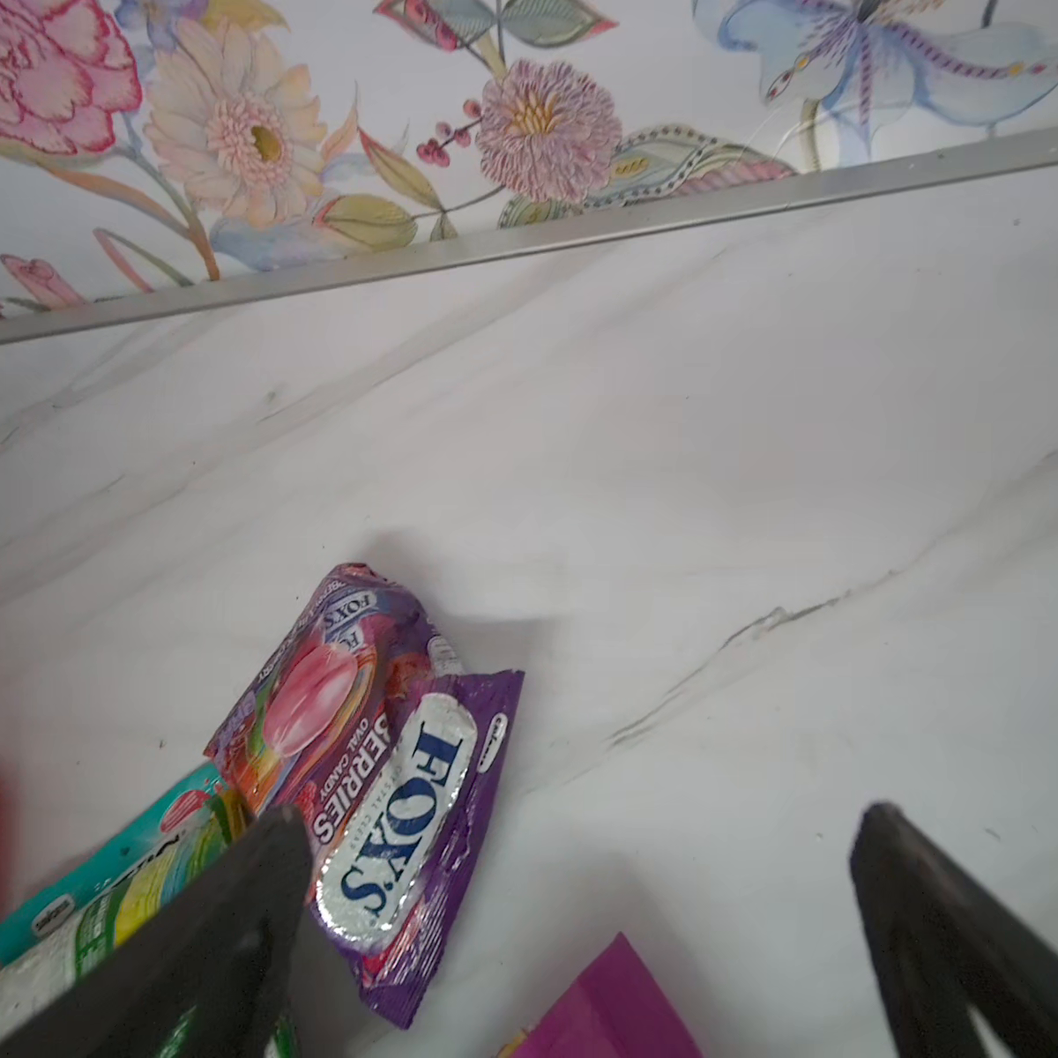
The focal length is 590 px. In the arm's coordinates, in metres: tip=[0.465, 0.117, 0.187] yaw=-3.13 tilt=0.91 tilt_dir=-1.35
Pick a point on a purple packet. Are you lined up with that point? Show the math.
Purple packet: at (395, 872)
Where the gripper would land if lowered straight down: (684, 811)
Error right in the picture ≈ -0.110 m
Error up in the picture ≈ -0.022 m
Picture right, in the arm's axes = (cos(yaw), sin(yaw)) = (cos(-3.13), sin(-3.13)) = (-1.000, -0.012)
Picture up, in the arm's axes = (-sin(yaw), cos(yaw)) = (0.012, -1.000)
Move = error right × picture right + error up × picture up = -0.110 × (-1.000, -0.012) + (-0.022) × (0.012, -1.000) = (0.110, 0.023) m
Goal = tip + move = (0.465, 0.117) + (0.110, 0.023) = (0.575, 0.140) m
Distance to move = √(0.110² + 0.023²) = 0.112 m
Lined up (within 0.02 m)? 0.112 ≥ 0.02, so no
